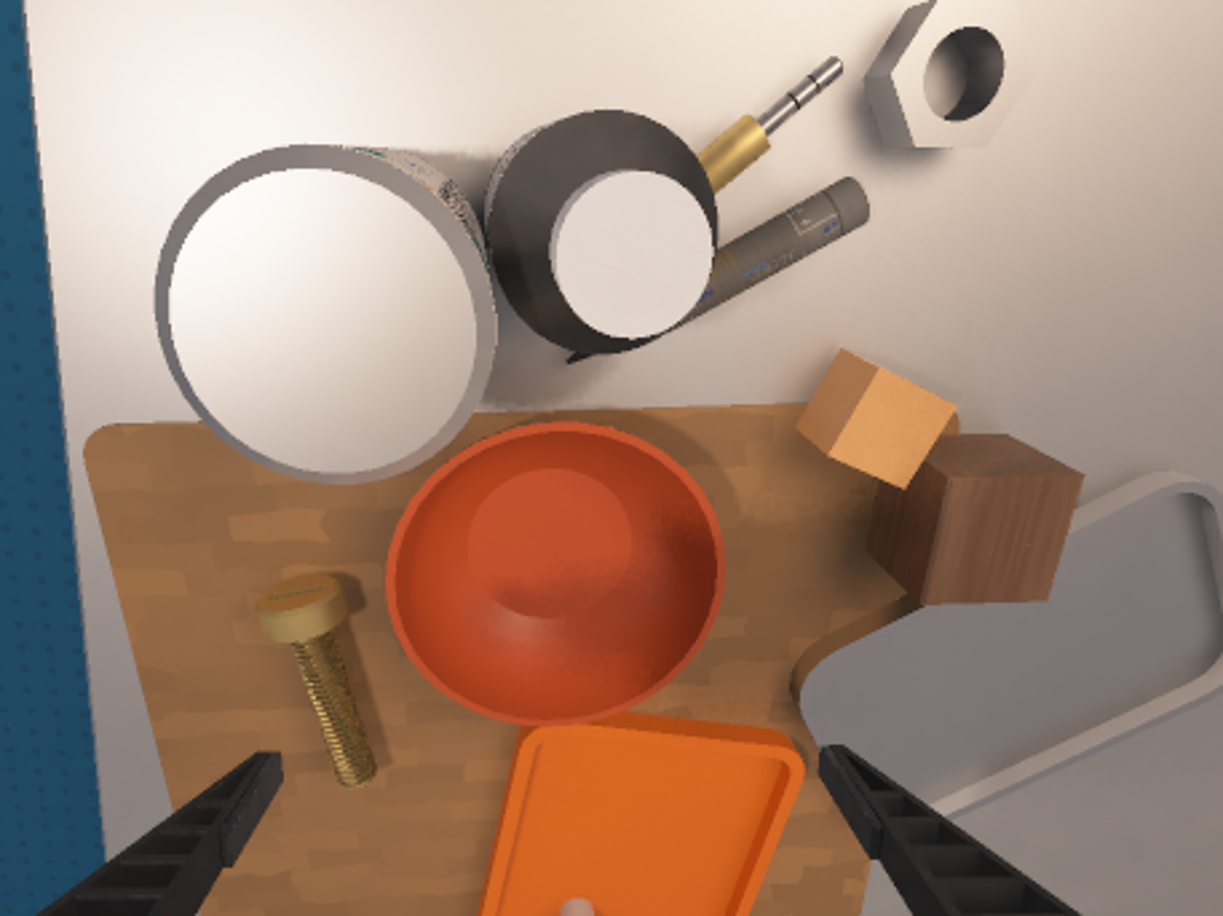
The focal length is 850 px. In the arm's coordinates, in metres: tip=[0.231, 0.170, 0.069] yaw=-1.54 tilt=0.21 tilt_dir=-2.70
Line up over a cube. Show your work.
Cube: pixel (873, 419)
Going straight down, the gripper lands at: (515, 497)
Gap right in the image: about 0.117 m
Gap up in the image: about 0.034 m
Image right, in the arm's axes = (cos(yaw), sin(yaw)) = (cos(-1.54), sin(-1.54)) = (0.031, -1.000)
Image up, in the arm's axes = (-sin(yaw), cos(yaw)) = (1.000, 0.031)
Move = gap right * image right + gap up * image up = 0.117 * (0.031, -1.000) + 0.034 * (1.000, 0.031) = (0.038, -0.116) m
New position = tip + move = (0.231, 0.170) + (0.038, -0.116) = (0.269, 0.054) m
Length of the move = sqrt(0.038^2 + (-0.116)^2) = 0.122 m
Lined up before moving (within 0.02 m)? 0.122 >= 0.02, so no
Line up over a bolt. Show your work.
Bolt: pixel (309, 625)
Going straight down, the gripper lands at: (515, 497)
Gap right in the image: about -0.073 m
Gap up in the image: about -0.035 m
Image right, in the arm's axes = (cos(yaw), sin(yaw)) = (cos(-1.54), sin(-1.54)) = (0.031, -1.000)
Image up, in the arm's axes = (-sin(yaw), cos(yaw)) = (1.000, 0.031)
Move = gap right * image right + gap up * image up = -0.073 * (0.031, -1.000) + (-0.035) * (1.000, 0.031) = (-0.037, 0.072) m
New position = tip + move = (0.231, 0.170) + (-0.037, 0.072) = (0.194, 0.242) m
Length of the move = sqrt((-0.037)^2 + 0.072^2) = 0.081 m
Lined up before moving (within 0.02 m)? 0.081 >= 0.02, so no
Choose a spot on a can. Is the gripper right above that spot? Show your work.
Can: pixel (327, 309)
Going straight down, the gripper lands at: (515, 497)
Gap right in the image: about -0.040 m
Gap up in the image: about 0.085 m
Image right, in the arm's axes = (cos(yaw), sin(yaw)) = (cos(-1.54), sin(-1.54)) = (0.031, -1.000)
Image up, in the arm's axes = (-sin(yaw), cos(yaw)) = (1.000, 0.031)
Move = gap right * image right + gap up * image up = -0.040 * (0.031, -1.000) + 0.085 * (1.000, 0.031) = (0.084, 0.043) m
New position = tip + move = (0.231, 0.170) + (0.084, 0.043) = (0.315, 0.213) m
Length of the move = sqrt(0.084^2 + 0.043^2) = 0.094 m
Lined up (within 0.02 m)? 0.094 >= 0.02, so no
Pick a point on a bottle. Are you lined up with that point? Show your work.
Bottle: pixel (606, 234)
Going straight down, the gripper lands at: (515, 497)
Gap right in the image: about 0.013 m
Gap up in the image: about 0.100 m
Image right, in the arm's axes = (cos(yaw), sin(yaw)) = (cos(-1.54), sin(-1.54)) = (0.031, -1.000)
Image up, in the arm's axes = (-sin(yaw), cos(yaw)) = (1.000, 0.031)
Move = gap right * image right + gap up * image up = 0.013 * (0.031, -1.000) + 0.100 * (1.000, 0.031) = (0.100, -0.010) m
New position = tip + move = (0.231, 0.170) + (0.100, -0.010) = (0.331, 0.160) m
Length of the move = sqrt(0.100^2 + (-0.010)^2) = 0.100 m
Lined up (within 0.02 m)? 0.100 >= 0.02, so no
